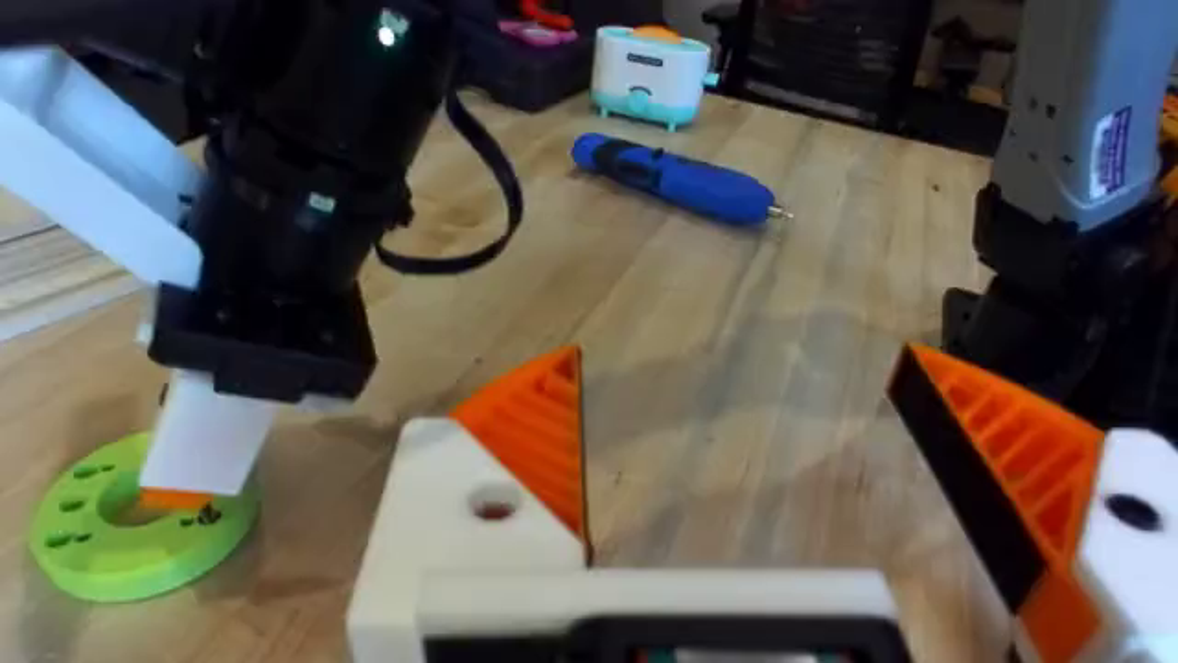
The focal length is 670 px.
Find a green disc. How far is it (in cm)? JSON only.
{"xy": [113, 562], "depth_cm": 28.1}
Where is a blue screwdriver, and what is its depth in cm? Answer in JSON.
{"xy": [718, 192], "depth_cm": 60.5}
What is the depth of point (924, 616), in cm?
32.0
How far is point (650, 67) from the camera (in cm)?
76.3
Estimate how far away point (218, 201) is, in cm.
19.8
